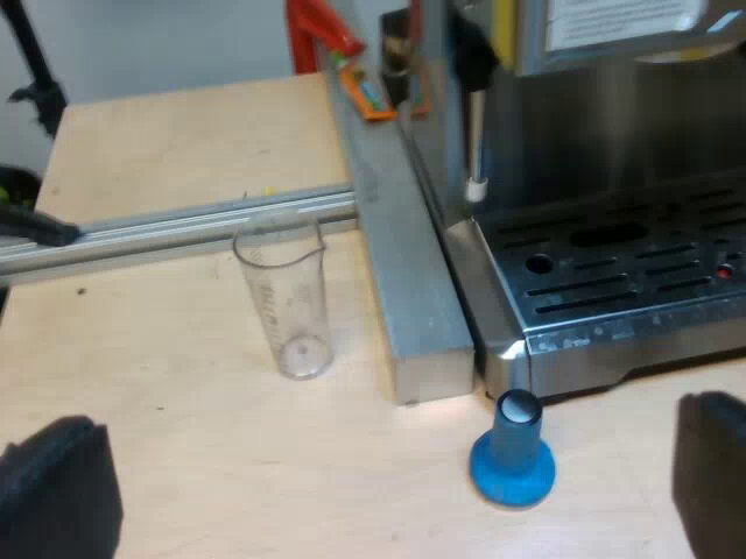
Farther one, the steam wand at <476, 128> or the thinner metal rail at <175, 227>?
thinner metal rail
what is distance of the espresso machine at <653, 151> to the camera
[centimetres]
50.1
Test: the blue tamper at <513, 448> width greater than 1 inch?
yes
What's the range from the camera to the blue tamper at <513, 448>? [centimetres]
38.1
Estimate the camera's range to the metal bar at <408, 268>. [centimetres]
48.1
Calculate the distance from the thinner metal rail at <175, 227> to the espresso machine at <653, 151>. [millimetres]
365
